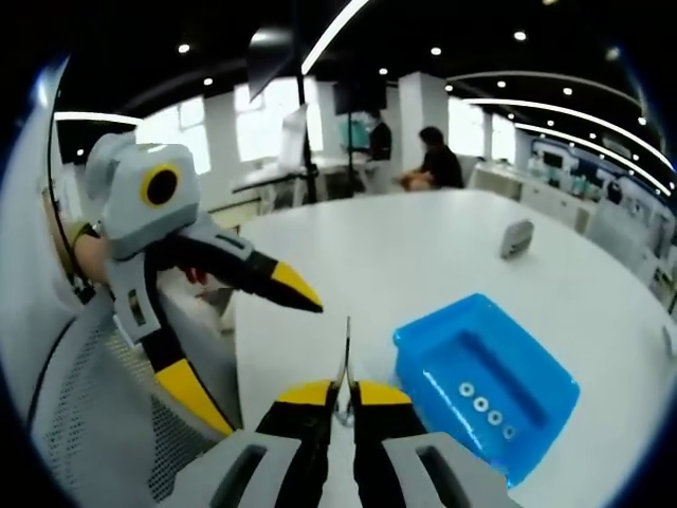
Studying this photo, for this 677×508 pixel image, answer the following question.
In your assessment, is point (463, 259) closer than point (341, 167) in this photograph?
Yes

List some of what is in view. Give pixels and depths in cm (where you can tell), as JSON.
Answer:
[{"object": "tweezers", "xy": [347, 350]}, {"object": "container", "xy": [488, 381], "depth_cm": 17.3}]

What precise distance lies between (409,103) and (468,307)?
4.17 m

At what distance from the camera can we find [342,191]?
2546 mm

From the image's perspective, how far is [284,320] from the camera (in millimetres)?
278

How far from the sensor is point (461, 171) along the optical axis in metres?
1.71

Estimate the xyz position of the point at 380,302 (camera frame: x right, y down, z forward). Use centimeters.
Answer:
(5.2, 4.3, 29.8)

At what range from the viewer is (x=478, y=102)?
322.8 centimetres

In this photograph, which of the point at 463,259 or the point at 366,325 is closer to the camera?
the point at 366,325

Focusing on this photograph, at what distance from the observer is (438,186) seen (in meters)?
1.71

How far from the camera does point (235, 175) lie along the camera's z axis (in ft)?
11.15

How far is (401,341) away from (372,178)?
91.58 inches

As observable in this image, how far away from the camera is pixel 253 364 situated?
0.22m

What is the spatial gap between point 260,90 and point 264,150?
3203mm

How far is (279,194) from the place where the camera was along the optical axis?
2.08 meters

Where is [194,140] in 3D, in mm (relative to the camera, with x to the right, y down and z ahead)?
(-2582, -2286, 2825)

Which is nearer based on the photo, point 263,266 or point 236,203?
point 263,266

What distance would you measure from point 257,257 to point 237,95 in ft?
14.13
